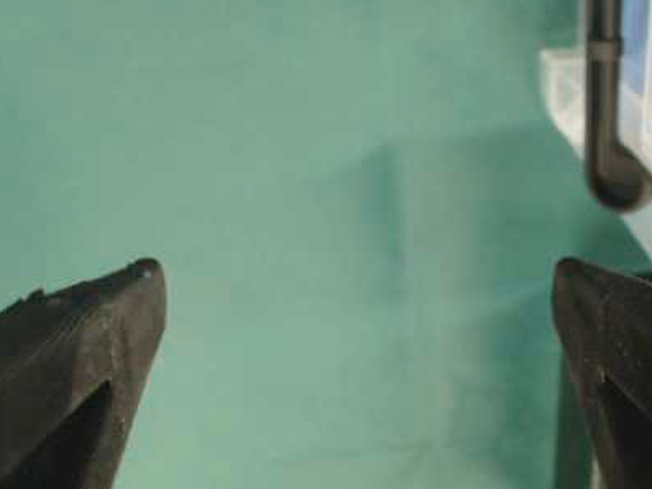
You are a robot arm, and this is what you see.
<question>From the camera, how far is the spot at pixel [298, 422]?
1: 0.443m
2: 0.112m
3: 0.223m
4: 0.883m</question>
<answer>1</answer>
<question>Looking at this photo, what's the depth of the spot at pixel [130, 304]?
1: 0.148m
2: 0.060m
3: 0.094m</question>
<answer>1</answer>
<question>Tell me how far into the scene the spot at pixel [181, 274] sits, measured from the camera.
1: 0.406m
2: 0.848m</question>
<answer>1</answer>
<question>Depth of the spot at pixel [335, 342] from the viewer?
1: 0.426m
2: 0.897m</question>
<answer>1</answer>
